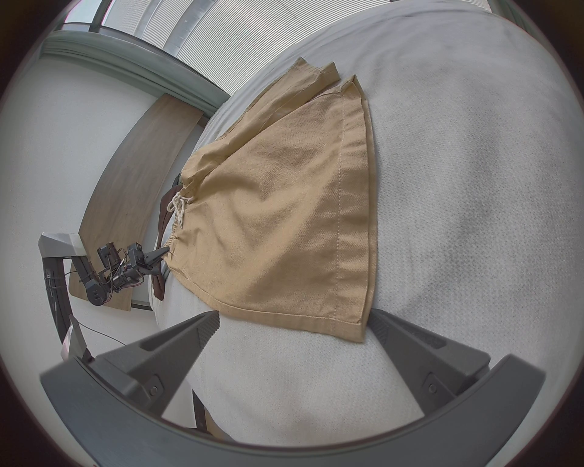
1. Based on this photo, what's the distance between point (310, 278) and point (194, 146)? I need it in mm. Leave out the unit.
1325
2. Is point (390, 259) farther from the camera than point (315, 280), or is it the other way around?
point (315, 280)
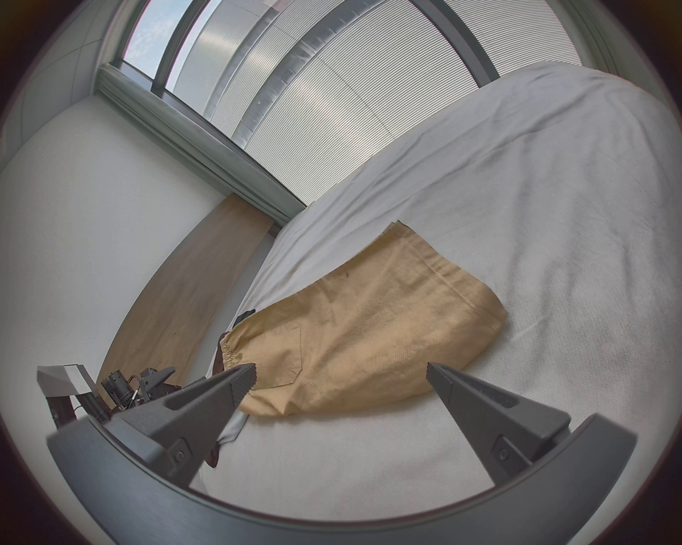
3. Based on this photo, what's the distance between point (255, 295) and point (318, 128)? I need it in mm. Leave out the unit.
975
4. Is point (177, 287) farther from the camera than point (483, 176), or is it the other way around?
point (177, 287)
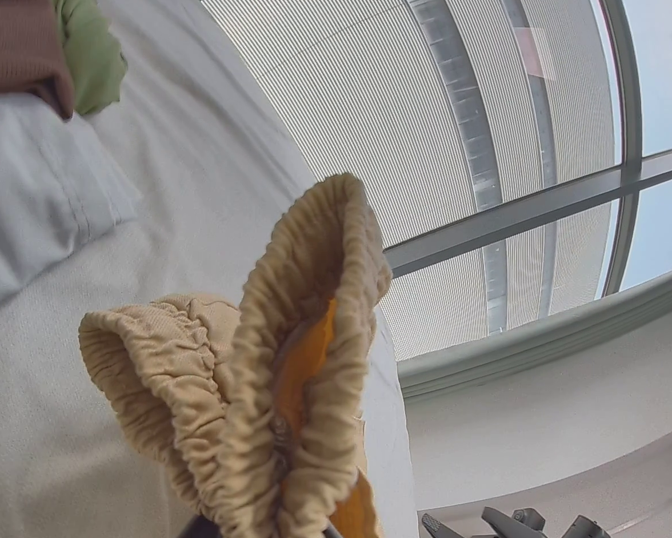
5. Based on this photo, what's the distance between point (120, 289) and point (67, 327)? I need it in mm. Leave out the unit.
44
6. Is point (67, 327) farther from the camera than point (96, 270), or is it the other way around?
point (96, 270)
